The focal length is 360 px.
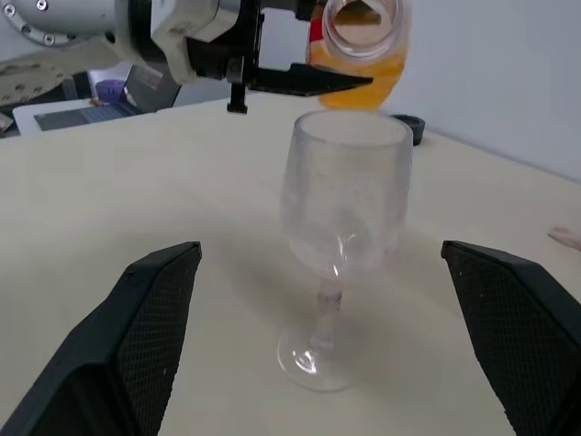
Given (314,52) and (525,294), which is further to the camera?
(314,52)

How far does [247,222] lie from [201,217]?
53mm

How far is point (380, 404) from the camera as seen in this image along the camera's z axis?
236mm

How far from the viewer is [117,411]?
0.060 metres

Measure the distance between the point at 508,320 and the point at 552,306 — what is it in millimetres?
11

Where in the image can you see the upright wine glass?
[338,228]

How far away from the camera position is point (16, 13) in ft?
0.693

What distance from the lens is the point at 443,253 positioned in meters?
0.106

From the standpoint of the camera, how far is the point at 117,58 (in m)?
0.237

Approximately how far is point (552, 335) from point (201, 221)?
365mm

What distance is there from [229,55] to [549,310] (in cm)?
19.9

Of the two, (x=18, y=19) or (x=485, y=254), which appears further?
(x=18, y=19)

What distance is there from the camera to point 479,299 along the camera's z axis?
0.283 ft

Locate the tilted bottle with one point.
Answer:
(362,49)

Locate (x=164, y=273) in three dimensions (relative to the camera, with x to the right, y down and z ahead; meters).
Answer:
(-0.027, 0.012, 0.076)

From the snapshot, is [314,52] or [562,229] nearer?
[314,52]

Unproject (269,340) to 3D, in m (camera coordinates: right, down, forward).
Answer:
(-0.016, 0.093, 0.273)

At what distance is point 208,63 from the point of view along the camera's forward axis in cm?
21.4

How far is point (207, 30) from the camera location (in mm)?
191
